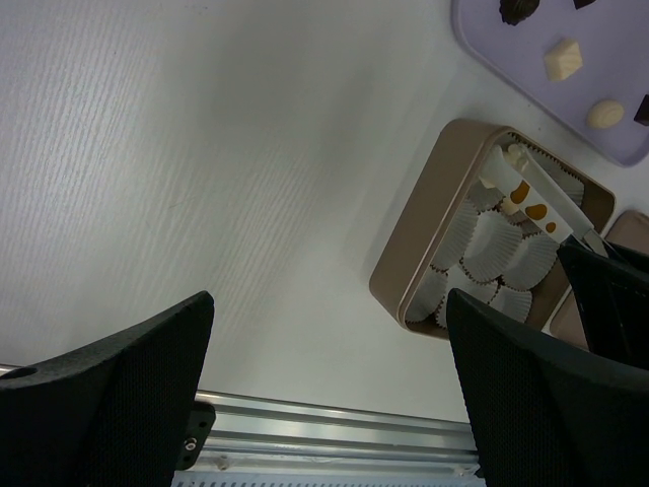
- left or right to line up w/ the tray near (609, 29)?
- right
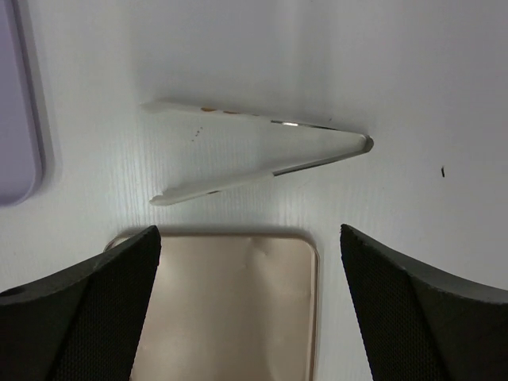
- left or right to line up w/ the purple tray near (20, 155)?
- left
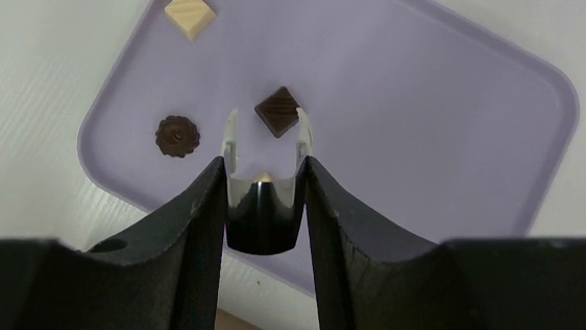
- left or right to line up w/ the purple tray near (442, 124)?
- right
